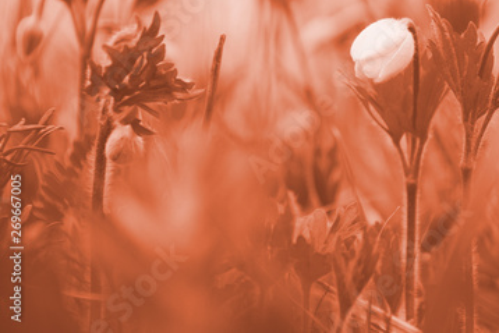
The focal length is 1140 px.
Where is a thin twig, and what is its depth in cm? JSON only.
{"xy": [213, 81], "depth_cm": 32.8}
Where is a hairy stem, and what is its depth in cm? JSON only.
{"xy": [99, 199], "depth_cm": 33.2}
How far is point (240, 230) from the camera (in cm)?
32.2
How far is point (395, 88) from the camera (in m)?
0.329
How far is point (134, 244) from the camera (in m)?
0.322
